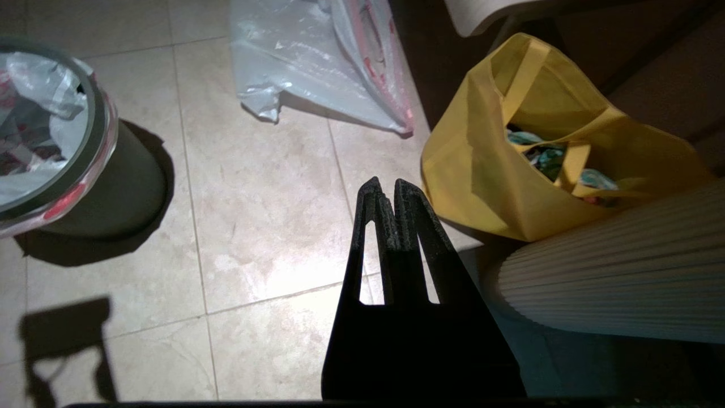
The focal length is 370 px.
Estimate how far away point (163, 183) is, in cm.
71.2
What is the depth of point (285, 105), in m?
0.797
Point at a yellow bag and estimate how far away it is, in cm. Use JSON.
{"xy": [527, 88], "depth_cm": 48.6}
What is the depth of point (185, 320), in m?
0.666
